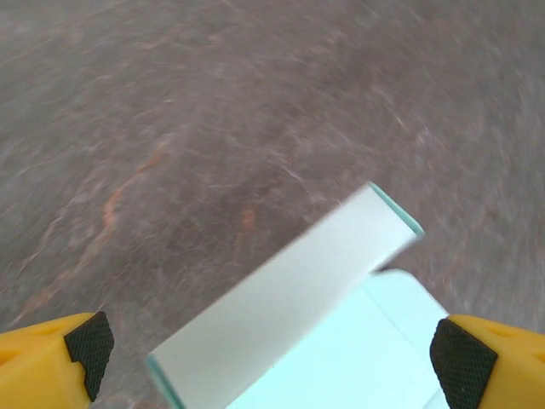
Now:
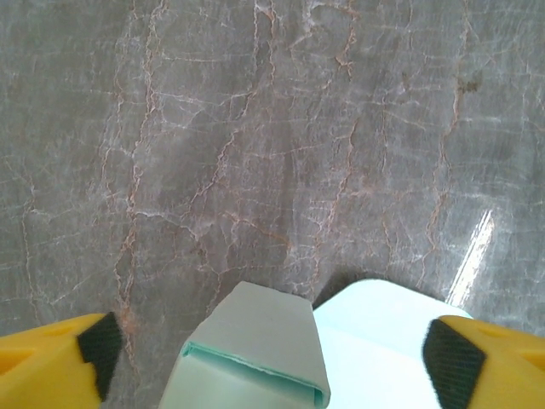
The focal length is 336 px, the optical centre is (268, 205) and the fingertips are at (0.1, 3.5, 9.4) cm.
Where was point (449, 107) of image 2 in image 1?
[477, 217]
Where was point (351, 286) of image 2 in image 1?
[389, 271]
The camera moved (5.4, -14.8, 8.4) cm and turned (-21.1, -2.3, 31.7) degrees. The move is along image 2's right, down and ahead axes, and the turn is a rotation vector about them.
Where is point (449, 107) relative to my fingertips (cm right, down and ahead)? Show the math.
Match in image 1: (477, 217)
Lens distortion: small
Without the rotation = (477, 217) rotated by (21.1, 2.3, -31.7) degrees = (458, -44)
Disparity in y = -44 - 107 = -151 px
Pixels from centre = -44 - 205 = -249 px
Depth = (focal length · move down - pixels from centre · move ahead) / disparity = (336 · (-14.8) - (-249) · 8.4) / (-151) = (-4972.8 - (-2091.6)) / (-151) = -2881.2 / (-151) = 19.1 cm
Right of the camera = (x - centre x) · depth / focal length = (449 - 268) · 19.1 / 336 = 10.3 cm
Down from the camera = (y - centre y) · depth / focal length = (107 - 205) · 19.1 / 336 = -5.6 cm
Offset = (right, down, depth) - fingertips = (10.3, -5.6, 19.1) - (0.1, 3.5, 9.4) = (10.2, -9.1, 9.7) cm
Is that point where the fingertips would close? no
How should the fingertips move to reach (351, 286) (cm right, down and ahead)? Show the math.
Match in image 1: (389, 271)
Lens distortion: small
Without the rotation = (389, 271) rotated by (21.1, 2.3, -31.7) degrees = (391, 71)
Disparity in y = 71 - 286 = -215 px
Pixels from centre = 71 - 205 = -134 px
Depth = (focal length · move down - pixels from centre · move ahead) / disparity = (336 · (-14.8) - (-134) · 8.4) / (-215) = (-4972.8 - (-1125.6)) / (-215) = -3847.2 / (-215) = 17.9 cm
Right of the camera = (x - centre x) · depth / focal length = (351 - 268) · 17.9 / 336 = 4.4 cm
Down from the camera = (y - centre y) · depth / focal length = (286 - 205) · 17.9 / 336 = 4.3 cm
Offset = (right, down, depth) - fingertips = (4.4, 4.3, 17.9) - (0.1, 3.5, 9.4) = (4.3, 0.8, 8.5) cm
Is that point where the fingertips would close? no
